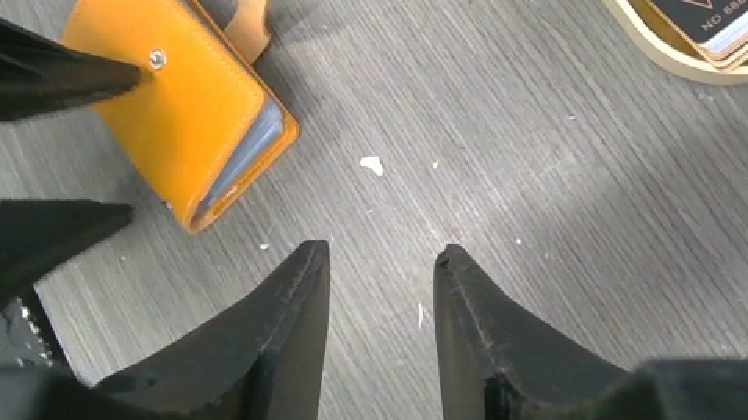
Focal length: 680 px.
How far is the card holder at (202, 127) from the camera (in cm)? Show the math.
Real span ~ 8.6 cm
Opposite edges: (105, 122), (266, 10)
Apparent span = sqrt((266 - 105)**2 + (122 - 10)**2) = 196 px
Distance from the camera = focal length * real span / apparent span = 680 * 8.6 / 196 = 29.8 cm
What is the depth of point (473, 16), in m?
0.27
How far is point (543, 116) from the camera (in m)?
0.26
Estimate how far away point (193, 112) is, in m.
0.28
